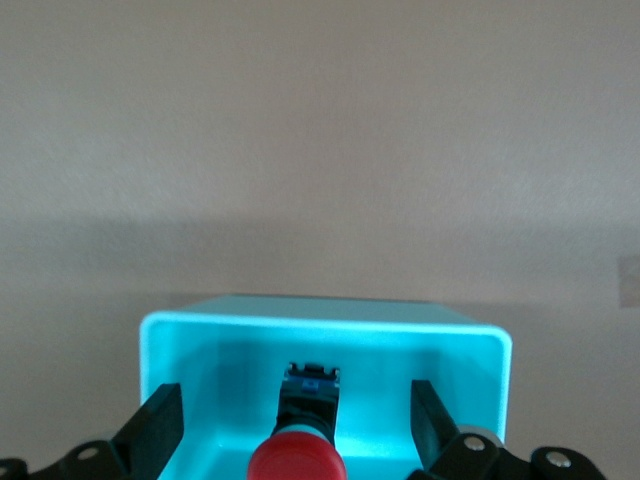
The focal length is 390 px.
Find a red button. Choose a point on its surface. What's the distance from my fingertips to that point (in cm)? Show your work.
Where the fingertips would meet: at (298, 390), depth ~ 16.4 cm
Red button: at (297, 462), depth ~ 14.2 cm
Forward = object depth - fingertip depth = 14.2 - 16.4 = -2.2 cm
Right of the fingertips ~ 0.1 cm
Down from the fingertips ~ 1.8 cm
Distance = sqrt(forward**2 + right**2 + down**2) = sqrt((-2.2)**2 + 0.1**2 + 1.8**2) = 2.8 cm
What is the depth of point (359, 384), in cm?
22.0
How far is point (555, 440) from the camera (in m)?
0.220
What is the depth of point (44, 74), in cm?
21.5
